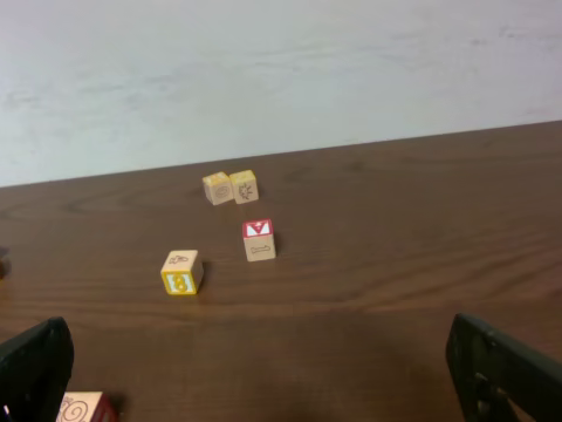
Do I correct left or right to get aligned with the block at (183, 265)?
left
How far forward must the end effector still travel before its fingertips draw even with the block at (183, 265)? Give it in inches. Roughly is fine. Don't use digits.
nine inches
